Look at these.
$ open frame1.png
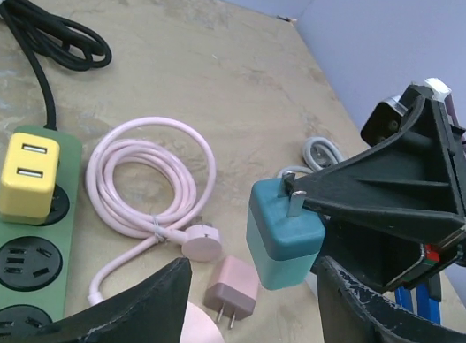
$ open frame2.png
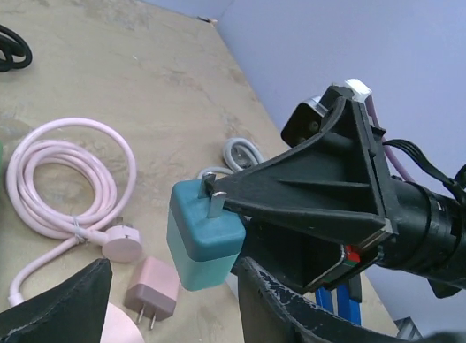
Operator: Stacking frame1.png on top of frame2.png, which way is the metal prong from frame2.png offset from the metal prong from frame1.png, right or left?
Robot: Left
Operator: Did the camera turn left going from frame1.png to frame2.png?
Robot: No
